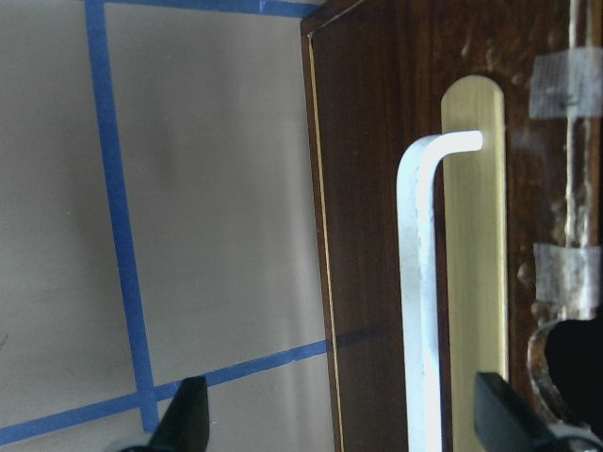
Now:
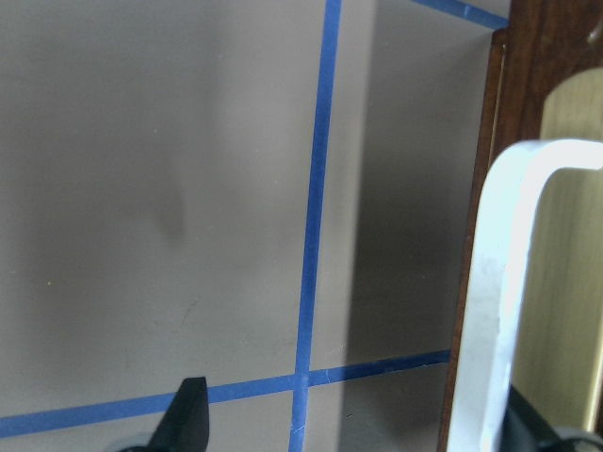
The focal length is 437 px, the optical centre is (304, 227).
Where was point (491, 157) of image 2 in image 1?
[317, 148]
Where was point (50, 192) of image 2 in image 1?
out of view
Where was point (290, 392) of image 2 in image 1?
[137, 409]
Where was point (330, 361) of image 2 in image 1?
[176, 373]
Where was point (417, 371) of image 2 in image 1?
[285, 368]
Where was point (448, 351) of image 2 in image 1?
[319, 344]
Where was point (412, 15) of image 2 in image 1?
[195, 23]
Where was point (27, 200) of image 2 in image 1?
out of view
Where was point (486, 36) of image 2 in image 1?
[293, 27]
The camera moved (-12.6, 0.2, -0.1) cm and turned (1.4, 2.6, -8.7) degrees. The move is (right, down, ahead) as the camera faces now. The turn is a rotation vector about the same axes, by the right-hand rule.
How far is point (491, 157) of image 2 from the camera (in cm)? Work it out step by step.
Match in image 1: (317, 148)
Lens distortion: small
Corrected for the turn = (317, 148) rotated by (-1.4, -2.6, 8.7) degrees = (308, 160)
Shift in x = 308 - 491 = -183 px
Pixels from centre = 308 - 304 = 4 px
Depth = (focal length * move right - pixels from centre * move ahead) / shift = (437 * (-12.6) - 4 * (-0.1)) / (-183) = (-5506.2 - (-0.4)) / (-183) = -5505.8 / (-183) = 30.1 cm
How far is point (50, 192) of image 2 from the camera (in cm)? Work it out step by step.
Match in image 1: out of view, so can't triangulate
Depth by eye: about 19.2 cm
